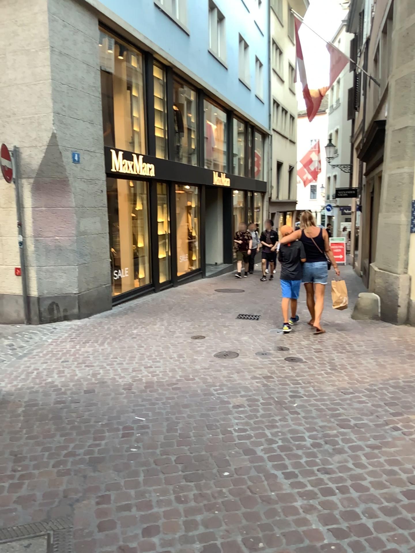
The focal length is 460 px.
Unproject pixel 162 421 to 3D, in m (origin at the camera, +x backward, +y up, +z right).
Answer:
(-3.31, -1.09, -0.32)

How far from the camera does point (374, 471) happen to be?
8.54ft

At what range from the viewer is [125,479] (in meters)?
2.53

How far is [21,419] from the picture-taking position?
3.38 meters

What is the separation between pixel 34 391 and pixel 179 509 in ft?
7.20

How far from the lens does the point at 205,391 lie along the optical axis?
3941 millimetres

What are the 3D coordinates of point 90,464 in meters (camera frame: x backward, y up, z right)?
(-2.70, -1.14, -0.68)

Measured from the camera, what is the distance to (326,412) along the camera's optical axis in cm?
344

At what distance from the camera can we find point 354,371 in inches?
173

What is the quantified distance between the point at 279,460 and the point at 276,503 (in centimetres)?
44

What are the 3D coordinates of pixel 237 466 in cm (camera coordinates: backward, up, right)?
(-266, -114, 18)

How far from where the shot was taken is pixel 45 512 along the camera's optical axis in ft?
7.38

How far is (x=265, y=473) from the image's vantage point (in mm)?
2584

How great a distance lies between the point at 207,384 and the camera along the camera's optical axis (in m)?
4.11

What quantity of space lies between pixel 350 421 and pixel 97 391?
6.80 ft
